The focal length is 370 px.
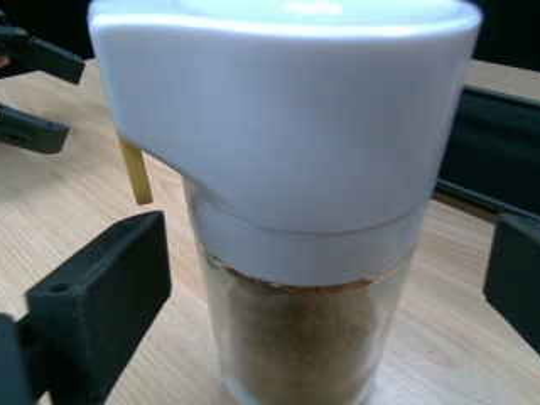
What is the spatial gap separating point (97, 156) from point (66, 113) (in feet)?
0.323

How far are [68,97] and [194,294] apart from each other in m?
0.305

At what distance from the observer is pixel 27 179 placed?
255 mm

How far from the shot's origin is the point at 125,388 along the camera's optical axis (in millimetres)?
139

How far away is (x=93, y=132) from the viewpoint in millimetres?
315

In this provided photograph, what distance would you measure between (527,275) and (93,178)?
25.5 centimetres

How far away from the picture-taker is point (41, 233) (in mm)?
211

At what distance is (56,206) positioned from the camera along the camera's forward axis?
0.231 m

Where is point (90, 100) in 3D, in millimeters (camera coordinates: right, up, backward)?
(-177, 101, -374)

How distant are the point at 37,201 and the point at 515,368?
0.873 ft

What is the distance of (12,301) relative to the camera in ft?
0.575

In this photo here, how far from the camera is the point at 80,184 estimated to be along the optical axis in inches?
9.83

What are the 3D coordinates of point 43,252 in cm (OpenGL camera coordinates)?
(-11.9, -2.6, -20.1)

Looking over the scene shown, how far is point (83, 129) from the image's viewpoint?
0.320 m

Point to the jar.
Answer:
(292, 210)
